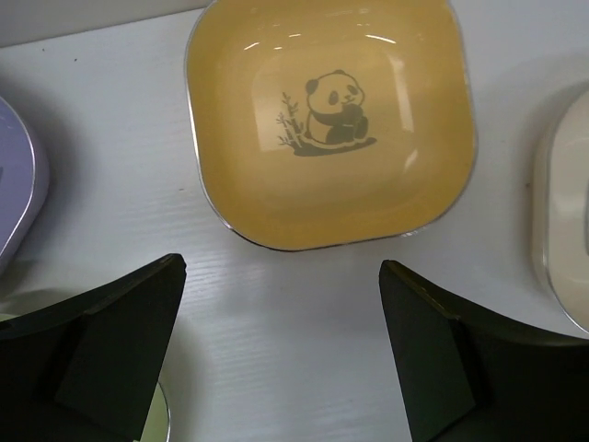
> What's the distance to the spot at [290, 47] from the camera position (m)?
About 0.212 meters.
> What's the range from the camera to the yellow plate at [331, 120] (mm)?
About 219 millimeters.
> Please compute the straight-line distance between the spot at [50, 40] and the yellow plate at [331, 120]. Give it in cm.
They're about 18.2 centimeters apart.
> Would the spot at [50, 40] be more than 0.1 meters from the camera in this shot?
yes
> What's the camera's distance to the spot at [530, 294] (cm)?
I'd estimate 22.0 centimeters.
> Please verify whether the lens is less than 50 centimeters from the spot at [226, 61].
yes
